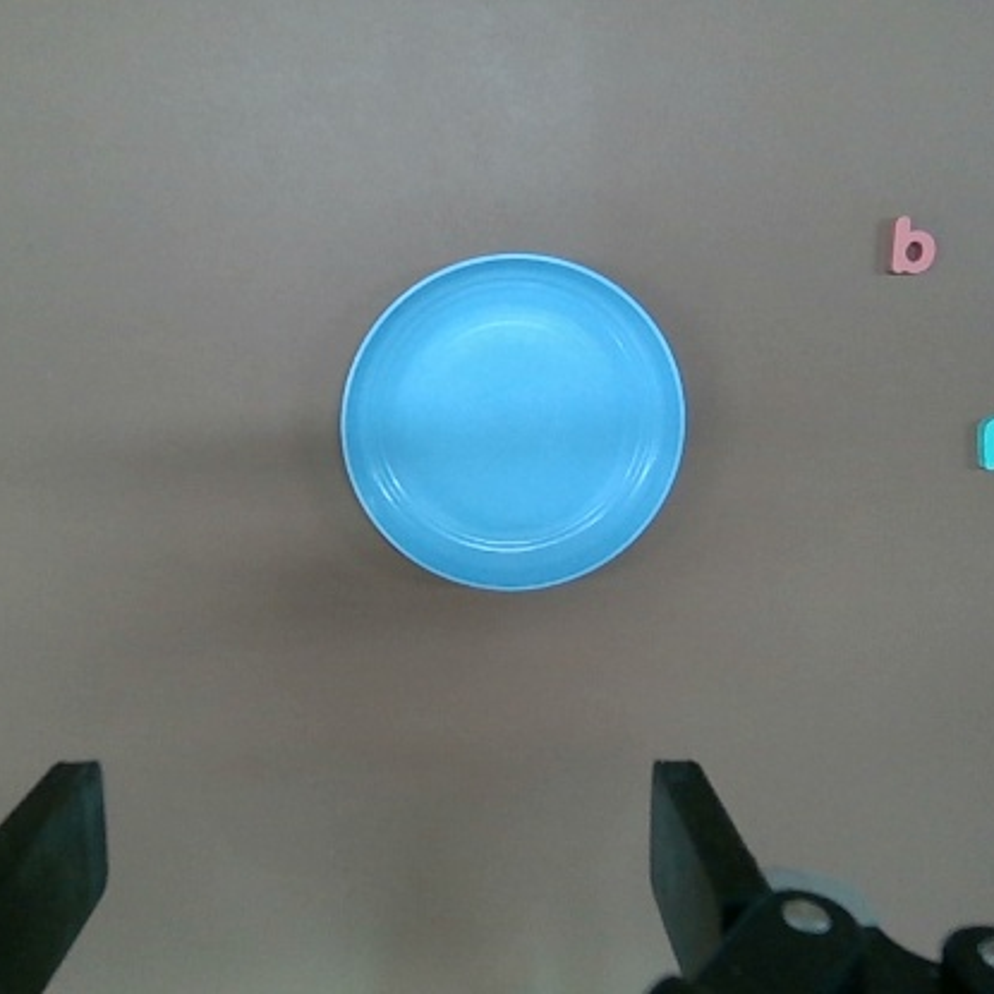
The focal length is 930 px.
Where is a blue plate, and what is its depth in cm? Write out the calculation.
Location: (513, 408)
Edge pixels: (361, 497), (665, 345)
Size in pixels = sqrt((665 - 361)**2 + (497 - 345)**2) = 340 px
Physical size ~ 19.5 cm
Distance from the camera = focal length * physical size / size in pixels = 930 * 19.5 / 340 = 53.3 cm
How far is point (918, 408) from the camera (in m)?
0.562
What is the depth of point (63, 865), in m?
0.134
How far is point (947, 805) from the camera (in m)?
0.618
